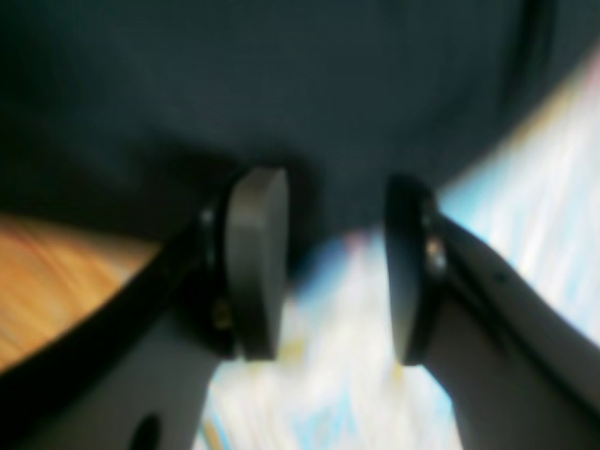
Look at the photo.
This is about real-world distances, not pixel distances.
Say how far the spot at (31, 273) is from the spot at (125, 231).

3.1 cm

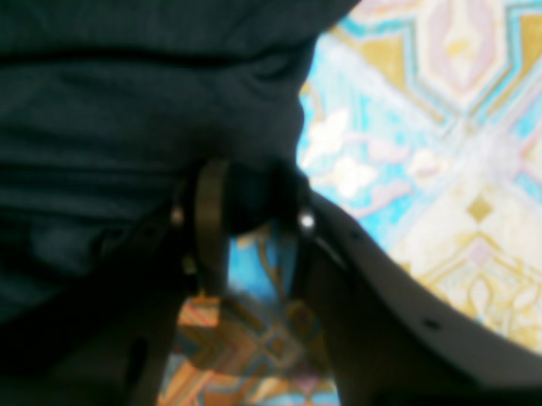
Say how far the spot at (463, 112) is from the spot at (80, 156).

13.4 cm

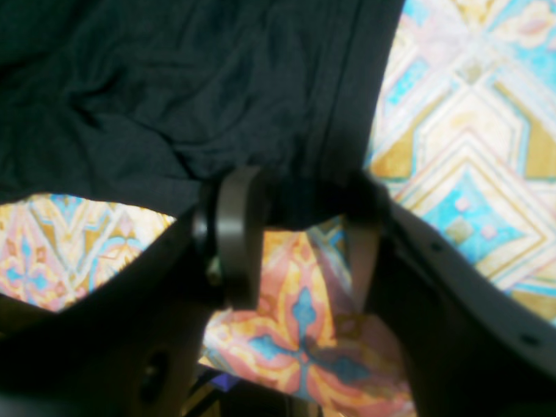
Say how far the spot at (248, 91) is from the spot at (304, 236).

6.5 cm

